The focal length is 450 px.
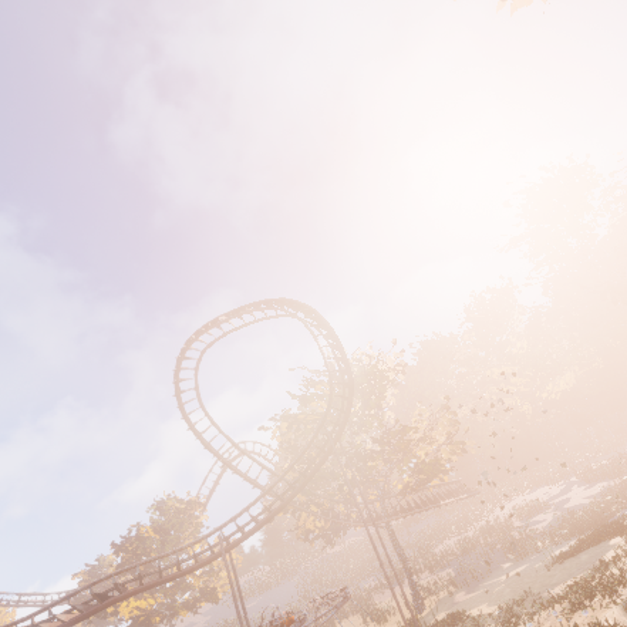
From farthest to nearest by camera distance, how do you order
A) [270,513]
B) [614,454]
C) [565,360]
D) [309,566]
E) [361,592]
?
[309,566] > [565,360] > [614,454] > [361,592] > [270,513]

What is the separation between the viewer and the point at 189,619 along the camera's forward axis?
223 ft

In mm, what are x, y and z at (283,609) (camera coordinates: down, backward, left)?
(31632, -49586, 2831)

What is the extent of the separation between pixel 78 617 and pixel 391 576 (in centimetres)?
3110

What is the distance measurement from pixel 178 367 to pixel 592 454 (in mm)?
53283

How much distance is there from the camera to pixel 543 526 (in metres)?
37.6

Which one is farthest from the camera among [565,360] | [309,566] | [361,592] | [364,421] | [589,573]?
[309,566]

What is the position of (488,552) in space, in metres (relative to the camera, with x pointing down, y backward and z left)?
(20.80, -38.10, -15.34)

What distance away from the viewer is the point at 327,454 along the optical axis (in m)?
27.2

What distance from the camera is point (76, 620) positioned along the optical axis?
2373 centimetres

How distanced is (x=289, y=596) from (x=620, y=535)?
1889 inches

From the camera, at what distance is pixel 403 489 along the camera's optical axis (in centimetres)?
3816

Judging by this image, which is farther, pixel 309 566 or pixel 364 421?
pixel 309 566

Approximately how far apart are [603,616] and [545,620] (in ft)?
11.9

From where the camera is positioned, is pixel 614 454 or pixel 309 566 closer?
pixel 614 454

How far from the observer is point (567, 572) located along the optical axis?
2069cm

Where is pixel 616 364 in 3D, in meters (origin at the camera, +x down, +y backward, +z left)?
(7.23, -58.58, -42.20)

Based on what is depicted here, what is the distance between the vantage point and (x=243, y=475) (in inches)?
1312

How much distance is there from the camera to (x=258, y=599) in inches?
2518

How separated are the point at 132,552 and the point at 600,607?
4027 centimetres

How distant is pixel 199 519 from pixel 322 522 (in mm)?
16625

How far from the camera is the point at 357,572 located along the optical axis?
54.4 meters

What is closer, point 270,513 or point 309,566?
point 270,513
